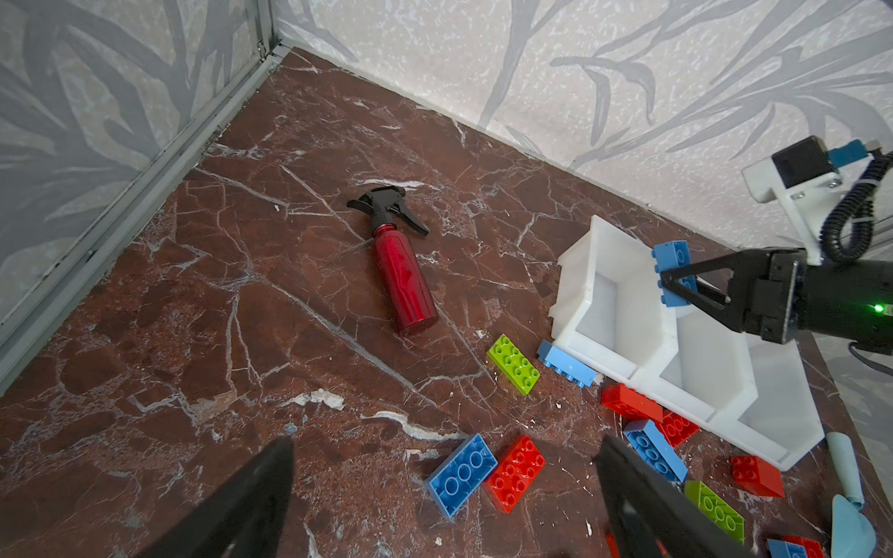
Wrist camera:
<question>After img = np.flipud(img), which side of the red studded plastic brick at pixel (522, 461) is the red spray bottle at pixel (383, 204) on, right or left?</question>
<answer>left</answer>
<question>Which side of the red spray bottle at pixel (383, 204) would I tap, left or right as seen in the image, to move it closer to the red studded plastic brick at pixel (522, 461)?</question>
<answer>left</answer>
